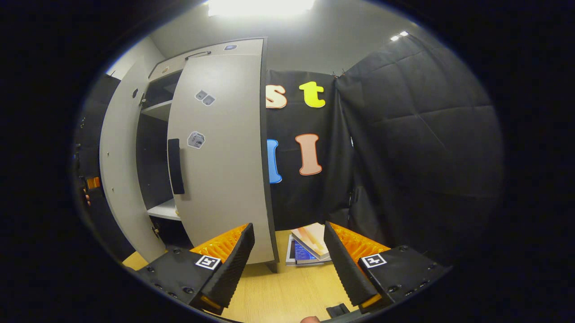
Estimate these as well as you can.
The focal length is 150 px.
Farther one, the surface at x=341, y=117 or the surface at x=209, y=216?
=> the surface at x=341, y=117
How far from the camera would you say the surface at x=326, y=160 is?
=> 103.5cm
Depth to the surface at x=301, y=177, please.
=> 95.7cm
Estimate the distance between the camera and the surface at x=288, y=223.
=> 93.2cm
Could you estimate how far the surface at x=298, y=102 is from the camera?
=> 95.3cm
